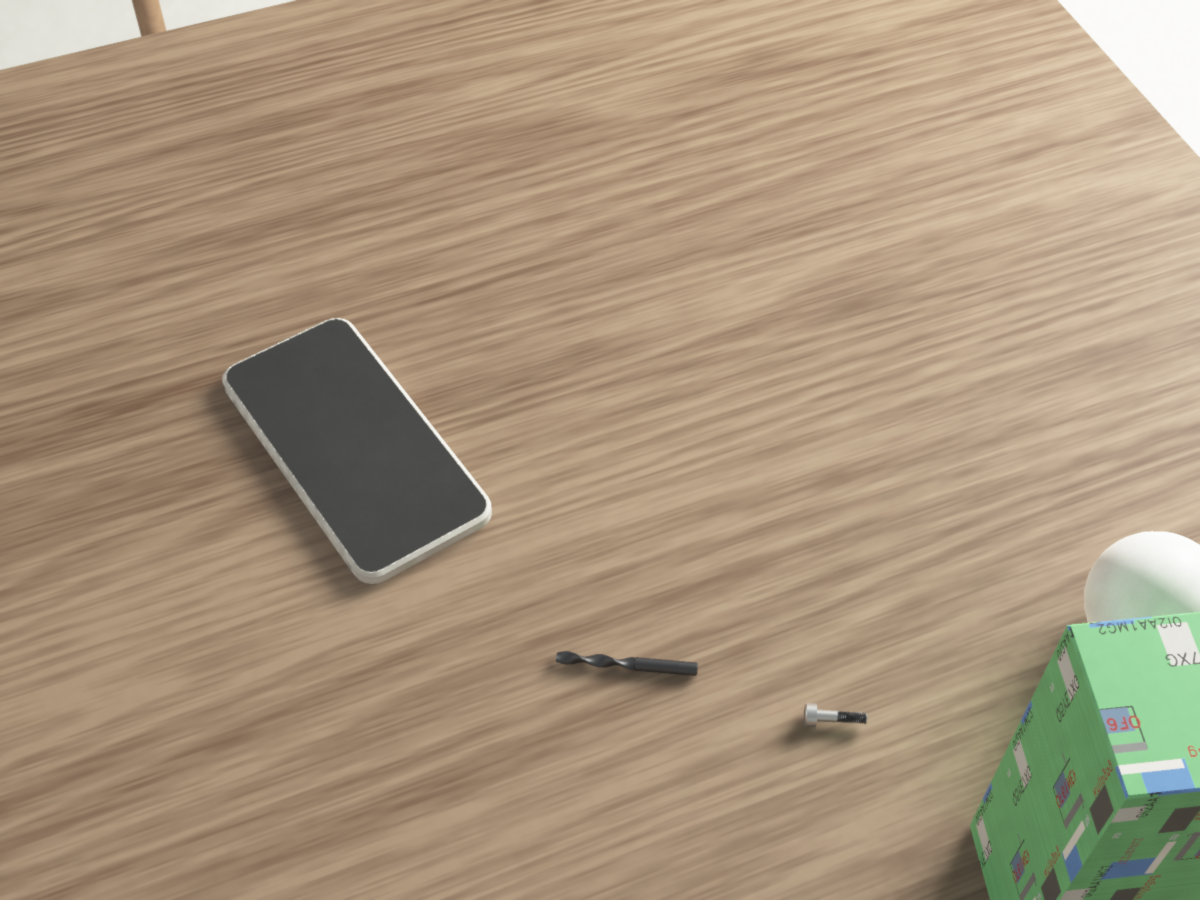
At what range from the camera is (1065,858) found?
1.750 ft

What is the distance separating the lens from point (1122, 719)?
493 millimetres

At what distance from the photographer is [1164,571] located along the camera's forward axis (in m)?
0.64

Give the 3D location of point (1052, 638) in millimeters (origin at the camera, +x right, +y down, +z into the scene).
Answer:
(194, 81, 690)

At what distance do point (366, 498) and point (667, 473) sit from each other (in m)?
0.14

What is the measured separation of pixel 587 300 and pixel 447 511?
148 mm

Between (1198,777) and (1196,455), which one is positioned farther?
(1196,455)

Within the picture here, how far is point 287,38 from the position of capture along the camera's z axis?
0.92 metres

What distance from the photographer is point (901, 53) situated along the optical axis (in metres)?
0.92

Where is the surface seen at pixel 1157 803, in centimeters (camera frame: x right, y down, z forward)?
(16.7, 10.6, 48.4)

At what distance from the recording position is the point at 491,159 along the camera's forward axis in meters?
0.86

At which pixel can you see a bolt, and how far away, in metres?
(830, 716), 0.659 metres

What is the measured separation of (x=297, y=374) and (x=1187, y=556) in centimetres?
40.4

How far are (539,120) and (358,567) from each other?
0.30 metres

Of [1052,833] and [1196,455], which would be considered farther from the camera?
[1196,455]

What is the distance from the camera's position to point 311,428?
2.433 ft

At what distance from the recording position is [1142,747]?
0.49 metres

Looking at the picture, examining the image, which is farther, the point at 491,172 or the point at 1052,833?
the point at 491,172
